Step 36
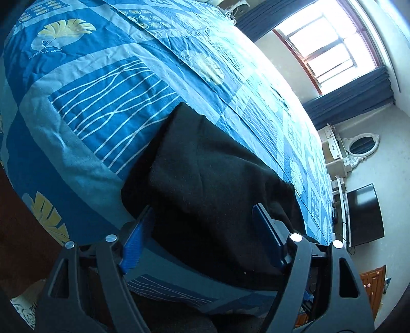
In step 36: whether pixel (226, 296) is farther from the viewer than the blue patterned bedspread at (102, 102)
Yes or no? Yes.
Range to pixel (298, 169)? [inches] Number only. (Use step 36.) 19.8
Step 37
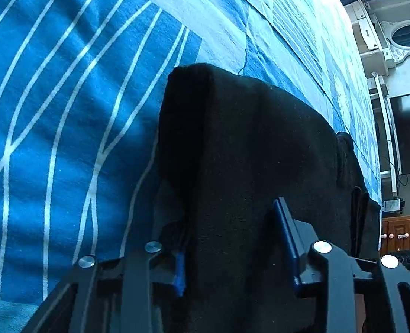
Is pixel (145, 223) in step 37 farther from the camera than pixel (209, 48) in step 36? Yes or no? No.
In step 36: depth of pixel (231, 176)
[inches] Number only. 7.6
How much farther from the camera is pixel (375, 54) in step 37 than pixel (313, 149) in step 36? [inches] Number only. 34.1
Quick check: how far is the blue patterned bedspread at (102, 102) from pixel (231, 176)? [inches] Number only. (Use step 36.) 7.1
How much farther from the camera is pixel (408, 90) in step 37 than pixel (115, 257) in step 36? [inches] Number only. 64.5
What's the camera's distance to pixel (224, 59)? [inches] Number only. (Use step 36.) 16.9
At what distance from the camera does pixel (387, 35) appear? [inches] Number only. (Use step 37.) 74.6
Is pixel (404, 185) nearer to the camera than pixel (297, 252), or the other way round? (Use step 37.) pixel (297, 252)
